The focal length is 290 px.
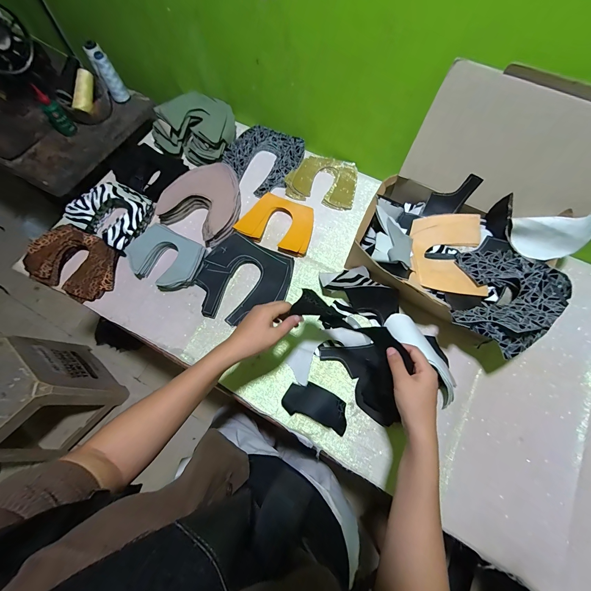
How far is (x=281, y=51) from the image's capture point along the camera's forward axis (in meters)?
0.570

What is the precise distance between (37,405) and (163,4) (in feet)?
3.637

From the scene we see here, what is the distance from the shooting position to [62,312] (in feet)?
4.290

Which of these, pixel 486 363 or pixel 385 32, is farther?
pixel 486 363

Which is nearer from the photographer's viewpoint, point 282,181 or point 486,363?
point 486,363

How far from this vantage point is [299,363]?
0.550 meters

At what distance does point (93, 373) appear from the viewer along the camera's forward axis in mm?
1102

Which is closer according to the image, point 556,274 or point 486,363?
point 556,274

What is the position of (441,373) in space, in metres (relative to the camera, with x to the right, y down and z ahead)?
(0.256, 0.136, 0.499)

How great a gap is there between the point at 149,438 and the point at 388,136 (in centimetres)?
70.1

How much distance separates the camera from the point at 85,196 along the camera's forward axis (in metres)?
0.627

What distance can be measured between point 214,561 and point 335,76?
0.728 m

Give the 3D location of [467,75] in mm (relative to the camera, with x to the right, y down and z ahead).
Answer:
(269, -343, 446)

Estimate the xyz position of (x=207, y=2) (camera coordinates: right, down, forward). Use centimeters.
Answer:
(-17.3, -57.4, 55.8)

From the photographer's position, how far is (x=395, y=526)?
1.082 ft

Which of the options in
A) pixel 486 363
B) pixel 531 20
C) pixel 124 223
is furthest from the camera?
pixel 124 223

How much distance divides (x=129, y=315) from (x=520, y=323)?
70.3 centimetres

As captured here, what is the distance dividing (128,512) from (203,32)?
850 mm

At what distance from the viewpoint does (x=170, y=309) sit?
60.1 cm

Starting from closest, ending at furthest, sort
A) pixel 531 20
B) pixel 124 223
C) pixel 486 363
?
pixel 531 20, pixel 486 363, pixel 124 223

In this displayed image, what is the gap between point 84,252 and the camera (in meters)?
0.642

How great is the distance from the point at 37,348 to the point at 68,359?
0.108 meters

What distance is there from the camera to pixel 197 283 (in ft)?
1.971
